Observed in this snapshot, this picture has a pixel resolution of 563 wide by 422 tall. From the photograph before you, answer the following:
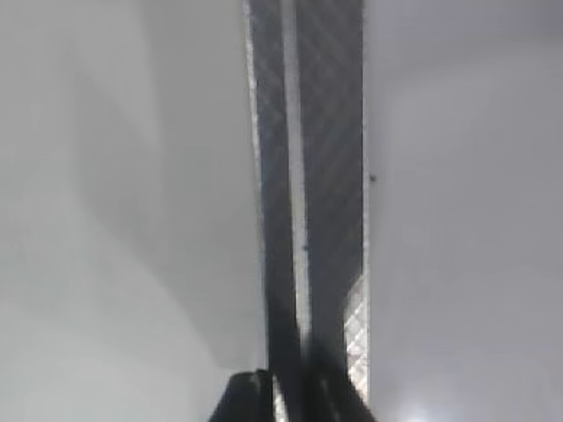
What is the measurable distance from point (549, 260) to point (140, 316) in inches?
3.13

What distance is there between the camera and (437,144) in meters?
0.119

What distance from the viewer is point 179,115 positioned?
0.404 feet

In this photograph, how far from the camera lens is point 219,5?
0.379ft

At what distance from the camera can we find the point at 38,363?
0.150 metres

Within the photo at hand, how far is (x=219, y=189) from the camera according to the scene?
12.5cm

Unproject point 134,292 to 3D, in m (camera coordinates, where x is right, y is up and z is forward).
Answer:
(-0.030, -0.016, 0.143)

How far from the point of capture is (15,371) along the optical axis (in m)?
0.150

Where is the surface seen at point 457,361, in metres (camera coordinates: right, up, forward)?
(0.032, -0.028, 0.131)

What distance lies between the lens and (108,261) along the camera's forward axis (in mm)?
141

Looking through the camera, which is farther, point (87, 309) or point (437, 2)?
point (87, 309)

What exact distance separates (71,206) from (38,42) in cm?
3.1

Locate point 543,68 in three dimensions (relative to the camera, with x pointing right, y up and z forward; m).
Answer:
(0.043, 0.023, 0.118)

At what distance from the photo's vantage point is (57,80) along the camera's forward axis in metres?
0.129

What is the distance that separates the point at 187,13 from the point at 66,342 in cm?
7.3

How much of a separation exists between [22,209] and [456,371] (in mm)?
88

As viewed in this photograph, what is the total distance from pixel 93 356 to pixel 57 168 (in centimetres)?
4.1

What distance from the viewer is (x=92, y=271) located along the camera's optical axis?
5.59 inches
